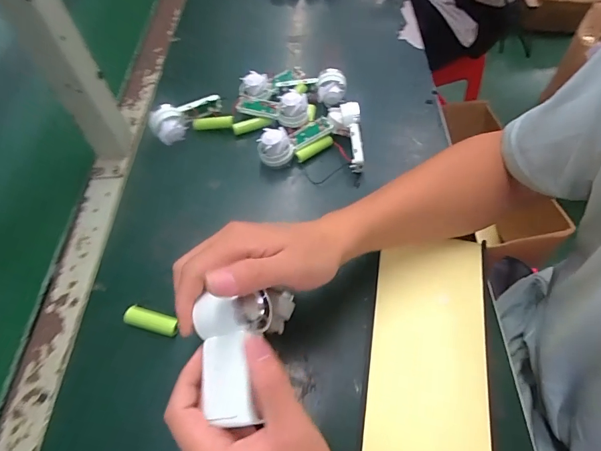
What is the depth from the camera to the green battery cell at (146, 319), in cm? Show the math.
Edge pixels: (124, 312), (177, 329)
Actual span parallel to the image plane ≈ 5.3 cm
Span in the image = √((177 − 124)² + (329 − 312)²) = 56 px
Focal length ≈ 390 px
Depth = focal length × actual span / span in the image = 390 × 5.3 / 56 = 36.9 cm
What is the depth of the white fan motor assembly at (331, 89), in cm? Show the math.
Edge pixels: (330, 68), (330, 106)
Actual span parallel to the image plane ≈ 5.2 cm
Span in the image = 106 − 68 = 38 px
Depth = focal length × actual span / span in the image = 390 × 5.2 / 38 = 53.4 cm
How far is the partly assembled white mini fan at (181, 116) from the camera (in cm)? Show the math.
Edge pixels: (158, 138), (217, 94)
Actual span parallel to the image plane ≈ 9.5 cm
Span in the image = √((217 − 158)² + (138 − 94)²) = 74 px
Depth = focal length × actual span / span in the image = 390 × 9.5 / 74 = 50.1 cm
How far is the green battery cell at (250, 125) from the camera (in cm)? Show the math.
Edge pixels: (232, 130), (271, 120)
Actual span parallel to the image plane ≈ 5.2 cm
Span in the image = √((271 − 232)² + (130 − 120)²) = 40 px
Depth = focal length × actual span / span in the image = 390 × 5.2 / 40 = 50.7 cm
